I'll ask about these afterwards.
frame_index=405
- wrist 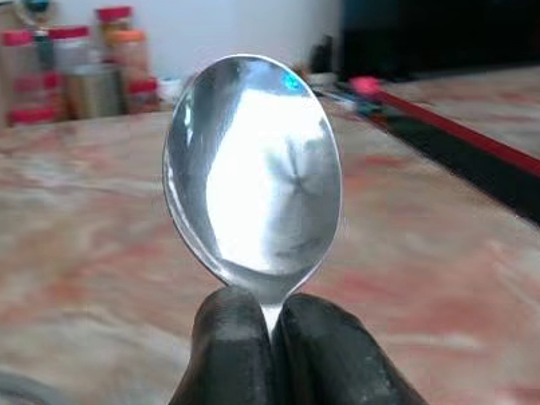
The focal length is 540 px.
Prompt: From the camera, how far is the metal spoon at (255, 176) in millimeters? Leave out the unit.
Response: 117

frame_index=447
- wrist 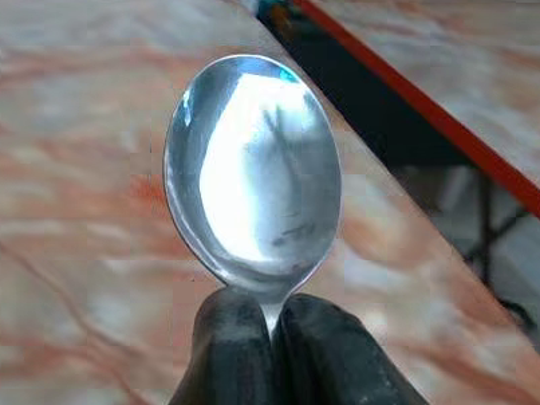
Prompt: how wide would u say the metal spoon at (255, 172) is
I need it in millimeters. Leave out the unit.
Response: 45

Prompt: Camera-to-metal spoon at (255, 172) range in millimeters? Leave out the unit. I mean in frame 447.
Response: 118

